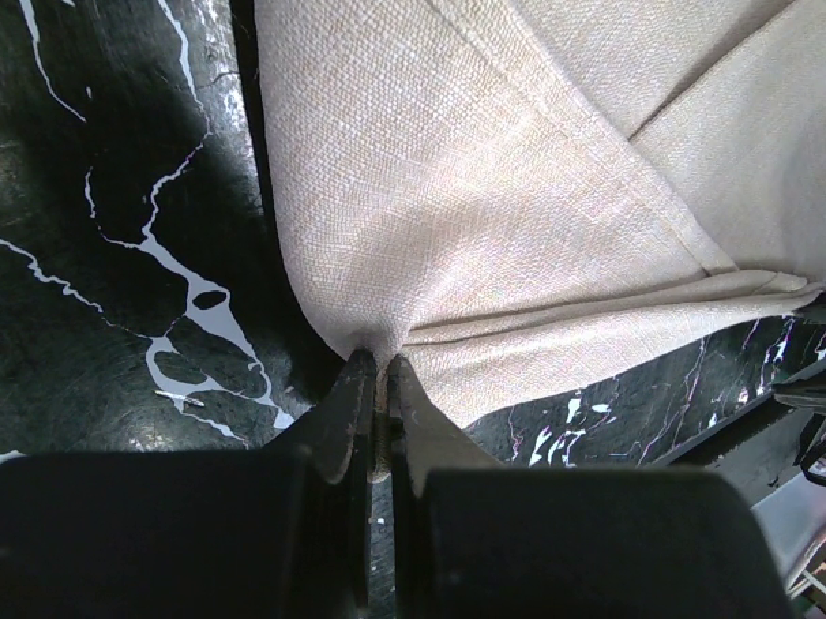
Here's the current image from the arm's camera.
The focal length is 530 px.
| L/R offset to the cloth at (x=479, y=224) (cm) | right 2.6 |
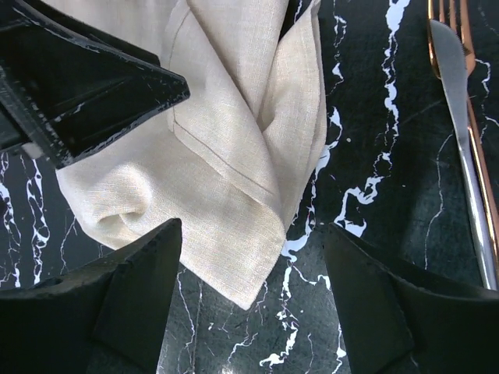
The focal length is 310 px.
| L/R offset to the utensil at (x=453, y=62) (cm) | right 12.8 |
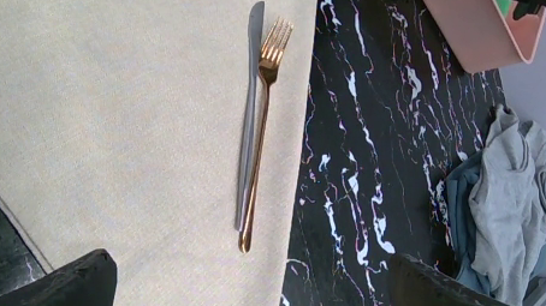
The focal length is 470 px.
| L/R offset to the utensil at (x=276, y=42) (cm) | right 1.4 |
